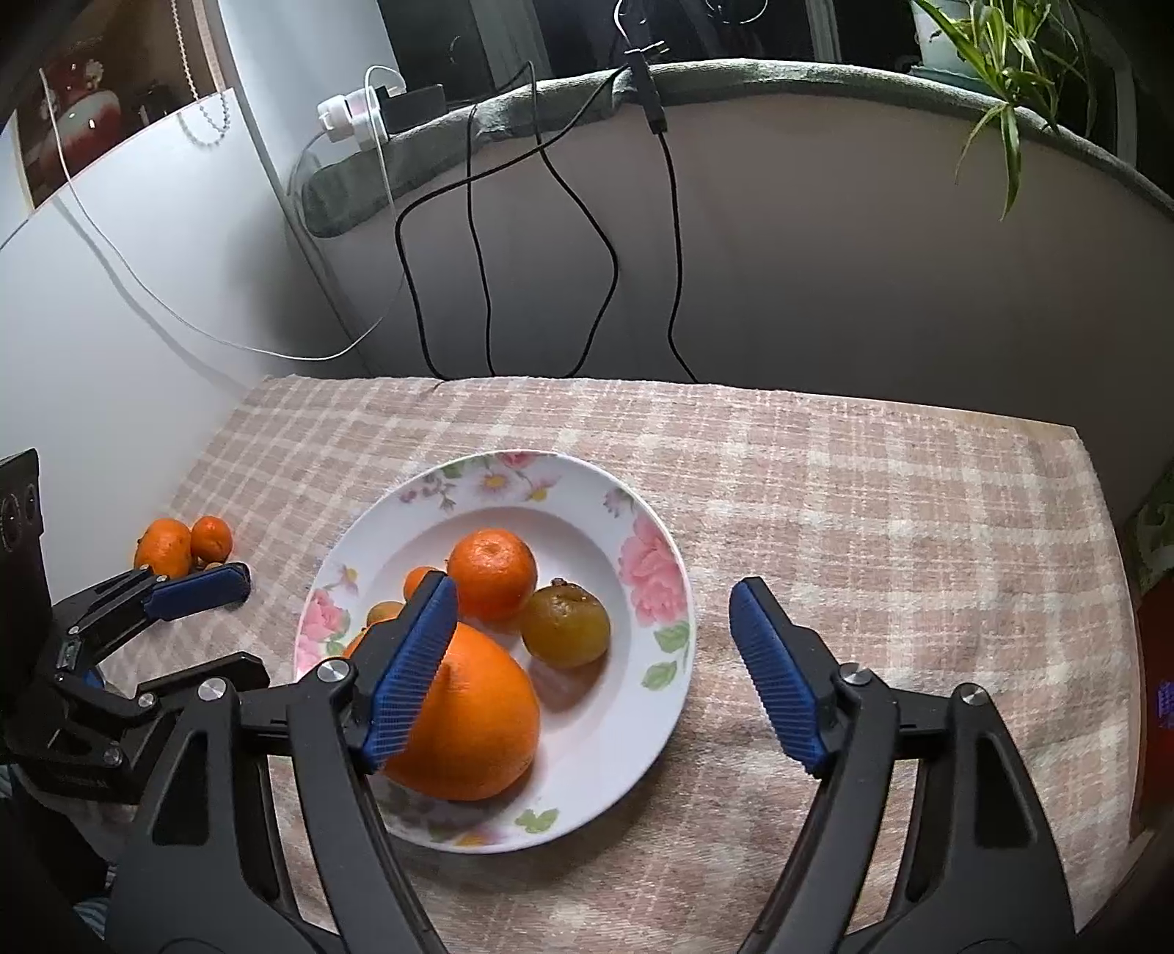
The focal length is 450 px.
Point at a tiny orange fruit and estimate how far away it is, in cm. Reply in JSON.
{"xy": [491, 564], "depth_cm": 17.7}
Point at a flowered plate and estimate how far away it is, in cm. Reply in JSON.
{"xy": [609, 717], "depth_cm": 14.2}
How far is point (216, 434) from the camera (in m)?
0.404
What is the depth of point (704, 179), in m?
0.288
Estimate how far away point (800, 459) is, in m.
0.222
